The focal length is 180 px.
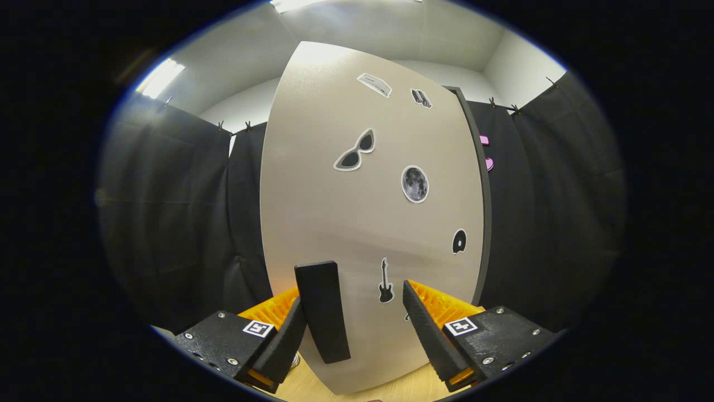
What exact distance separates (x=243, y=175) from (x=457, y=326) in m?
1.165

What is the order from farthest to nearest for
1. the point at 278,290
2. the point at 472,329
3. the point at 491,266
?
the point at 491,266 > the point at 278,290 > the point at 472,329

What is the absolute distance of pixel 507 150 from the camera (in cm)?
68.2

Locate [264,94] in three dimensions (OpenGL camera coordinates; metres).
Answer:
(-0.968, 1.294, -1.263)

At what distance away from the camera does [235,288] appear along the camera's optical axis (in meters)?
0.740

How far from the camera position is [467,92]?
107.8cm

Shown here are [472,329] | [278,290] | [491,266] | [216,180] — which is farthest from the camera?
[216,180]

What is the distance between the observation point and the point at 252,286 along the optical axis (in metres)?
0.827

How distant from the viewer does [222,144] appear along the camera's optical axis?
84.1 centimetres

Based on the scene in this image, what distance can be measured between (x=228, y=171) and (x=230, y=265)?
64.4cm

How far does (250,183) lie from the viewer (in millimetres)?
902

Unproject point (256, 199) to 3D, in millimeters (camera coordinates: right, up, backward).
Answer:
(-581, 55, -894)

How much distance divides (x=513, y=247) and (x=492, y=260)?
0.461 ft

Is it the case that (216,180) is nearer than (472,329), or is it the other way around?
(472,329)

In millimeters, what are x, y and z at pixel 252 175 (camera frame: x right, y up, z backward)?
(-627, 215, -905)

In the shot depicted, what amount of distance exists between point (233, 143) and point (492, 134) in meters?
1.566

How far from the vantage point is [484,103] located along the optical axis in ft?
2.327

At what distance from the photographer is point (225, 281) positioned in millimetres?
703

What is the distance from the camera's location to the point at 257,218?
889 millimetres

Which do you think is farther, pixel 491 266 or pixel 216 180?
pixel 216 180

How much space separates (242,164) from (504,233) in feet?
4.907

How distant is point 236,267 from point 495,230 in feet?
4.479
